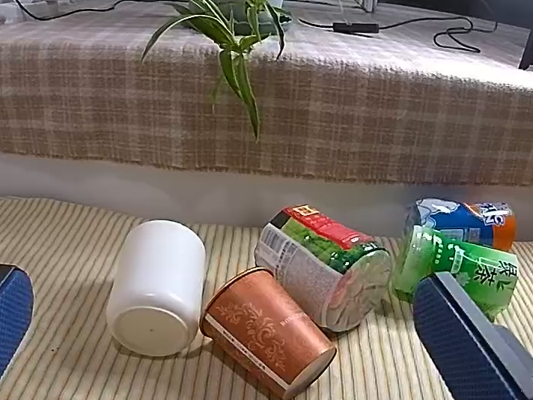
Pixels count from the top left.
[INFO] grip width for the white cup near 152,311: 70 mm.
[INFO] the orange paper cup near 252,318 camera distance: 308 mm.
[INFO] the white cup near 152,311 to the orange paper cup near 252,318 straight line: 73 mm.
